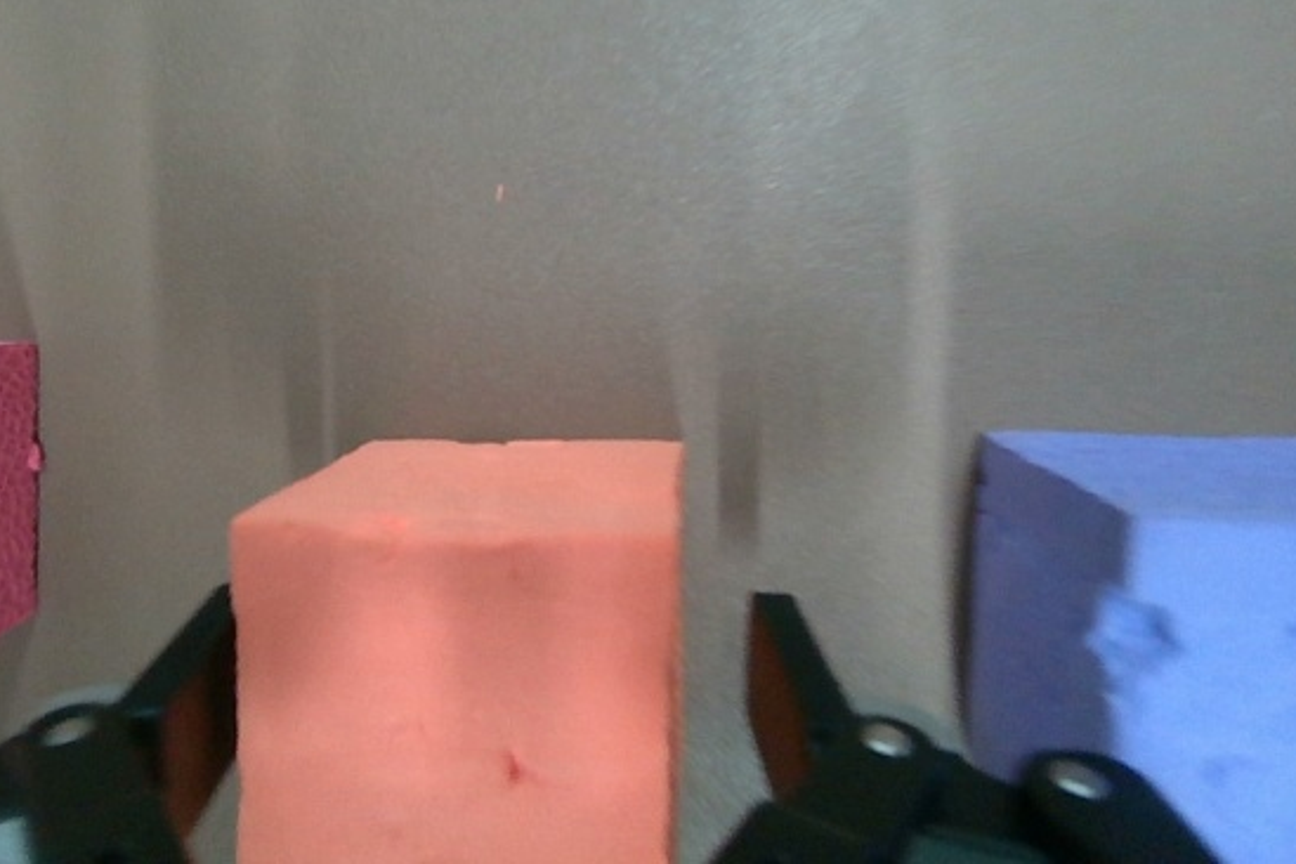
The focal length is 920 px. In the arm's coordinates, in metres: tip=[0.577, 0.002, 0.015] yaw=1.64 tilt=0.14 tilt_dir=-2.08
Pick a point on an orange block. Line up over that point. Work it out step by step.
Orange block: pixel (454, 605)
Going straight down, the gripper lands at: (507, 653)
Offset right in the picture ~ 0.001 m
Offset up in the picture ~ 0.022 m
Picture right, in the arm's axes = (cos(yaw), sin(yaw)) = (cos(1.64), sin(1.64)) = (-0.069, 0.998)
Picture up, in the arm's axes = (-sin(yaw), cos(yaw)) = (-0.998, -0.069)
Move = offset right * picture right + offset up * picture up = 0.001 * (-0.069, 0.998) + 0.022 * (-0.998, -0.069) = (-0.022, -0.001) m
Goal = tip + move = (0.577, 0.002) + (-0.022, -0.001) = (0.555, 0.001) m
Distance to move = sqrt((-0.022)**2 + (-0.001)**2) = 0.022 m
Lined up before moving (within 0.02 m)? 0.022 >= 0.02, so no
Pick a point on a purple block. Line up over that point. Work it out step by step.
Purple block: pixel (1141, 593)
Going straight down, the gripper lands at: (507, 653)
Offset right in the picture ~ 0.088 m
Offset up in the picture ~ 0.025 m
Picture right, in the arm's axes = (cos(yaw), sin(yaw)) = (cos(1.64), sin(1.64)) = (-0.069, 0.998)
Picture up, in the arm's axes = (-sin(yaw), cos(yaw)) = (-0.998, -0.069)
Move = offset right * picture right + offset up * picture up = 0.088 * (-0.069, 0.998) + 0.025 * (-0.998, -0.069) = (-0.031, 0.086) m
Goal = tip + move = (0.577, 0.002) + (-0.031, 0.086) = (0.546, 0.088) m
Distance to move = sqrt((-0.031)**2 + 0.086**2) = 0.091 m
Lined up before moving (within 0.02 m)? 0.091 >= 0.02, so no
